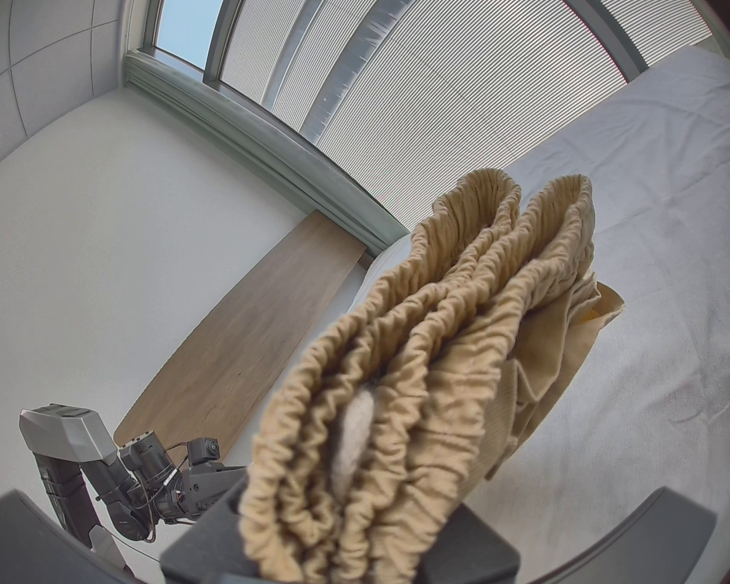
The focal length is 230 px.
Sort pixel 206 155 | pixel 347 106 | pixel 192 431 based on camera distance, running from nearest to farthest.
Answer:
pixel 192 431
pixel 347 106
pixel 206 155

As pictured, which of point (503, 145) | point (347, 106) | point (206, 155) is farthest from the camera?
point (206, 155)

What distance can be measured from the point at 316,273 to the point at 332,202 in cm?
42.0

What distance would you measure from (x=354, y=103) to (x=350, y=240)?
0.74 meters

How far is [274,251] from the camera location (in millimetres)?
1108

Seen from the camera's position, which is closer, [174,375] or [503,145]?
[174,375]

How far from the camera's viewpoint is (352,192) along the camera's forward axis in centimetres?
120.1

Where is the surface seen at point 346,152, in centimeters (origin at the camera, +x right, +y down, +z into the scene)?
(-8.5, -75.8, 117.5)

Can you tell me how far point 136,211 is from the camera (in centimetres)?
81.8

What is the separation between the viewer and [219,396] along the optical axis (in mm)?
729

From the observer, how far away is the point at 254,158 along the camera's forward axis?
1.20 metres

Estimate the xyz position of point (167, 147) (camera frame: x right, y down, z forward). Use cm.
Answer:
(-117.8, -92.8, 101.8)

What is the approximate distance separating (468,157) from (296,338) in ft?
3.71

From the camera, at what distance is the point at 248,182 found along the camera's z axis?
4.121ft

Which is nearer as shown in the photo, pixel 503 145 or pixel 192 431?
pixel 192 431

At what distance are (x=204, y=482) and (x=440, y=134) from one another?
130.4cm

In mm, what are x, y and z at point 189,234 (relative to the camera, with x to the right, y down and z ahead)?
(-846, -295, 946)

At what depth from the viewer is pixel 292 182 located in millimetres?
1244

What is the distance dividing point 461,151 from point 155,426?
1674 mm

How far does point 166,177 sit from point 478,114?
1581 mm

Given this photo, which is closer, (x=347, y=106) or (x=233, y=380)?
(x=233, y=380)

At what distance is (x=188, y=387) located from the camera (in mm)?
682

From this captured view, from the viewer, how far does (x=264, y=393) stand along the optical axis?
2.695 feet
